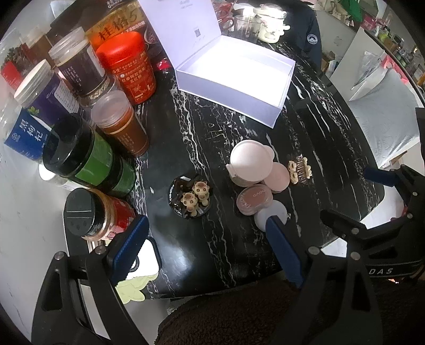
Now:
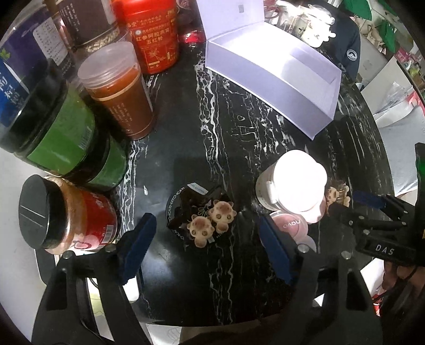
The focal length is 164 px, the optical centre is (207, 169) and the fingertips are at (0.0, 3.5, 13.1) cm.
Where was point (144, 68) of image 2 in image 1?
[132, 100]
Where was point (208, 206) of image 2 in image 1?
[192, 187]
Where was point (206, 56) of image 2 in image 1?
[177, 81]
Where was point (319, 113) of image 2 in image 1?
[270, 107]
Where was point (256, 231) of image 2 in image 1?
[235, 204]
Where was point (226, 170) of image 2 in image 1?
[206, 165]
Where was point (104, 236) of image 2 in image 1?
[128, 225]
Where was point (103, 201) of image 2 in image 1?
[124, 202]
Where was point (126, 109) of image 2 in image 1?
[129, 136]
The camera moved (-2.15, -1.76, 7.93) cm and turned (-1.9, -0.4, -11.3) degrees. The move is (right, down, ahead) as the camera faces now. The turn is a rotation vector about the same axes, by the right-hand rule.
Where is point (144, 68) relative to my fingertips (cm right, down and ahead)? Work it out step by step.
Same point in image 1: (132, 100)
Lens distortion: too large to triangulate
Estimated depth ≈ 22.1 cm
Right of the camera ≈ -10.6 cm
Down from the camera ≈ -17.2 cm
From the fingertips = (right, down, depth) − fingertips = (-10.6, -17.2, 22.1) − (0.0, 3.5, 13.1) = (-10.6, -20.7, 9.0) cm
Between the fingers? no
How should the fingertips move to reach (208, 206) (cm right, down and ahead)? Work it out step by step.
Same point in image 1: (192, 187)
Lens distortion: small
Without the rotation = (192, 187) rotated by (1.9, 0.4, 11.3) degrees = (190, 178)
Shift in y = 178 − 206 = -28 px
Pixels from centre = 178 − 169 = 9 px
Depth = (focal length × move down − pixels from centre × move ahead) / shift = (164 × (-1.76) − 9 × 7.93) / (-28) = (-288.64 − 71.37) / (-28) = -360.01 / (-28) = 12.9 cm
Right of the camera = (x − centre x) × depth / focal length = (208 − 207) × 12.9 / 164 = 0.1 cm
Down from the camera = (y − centre y) × depth / focal length = (206 − 169) × 12.9 / 164 = 2.9 cm
From the fingertips = (right, down, depth) − fingertips = (0.1, 2.9, 12.9) − (0.0, 3.5, 13.1) = (0.1, -0.6, -0.2) cm
Between the fingers? yes
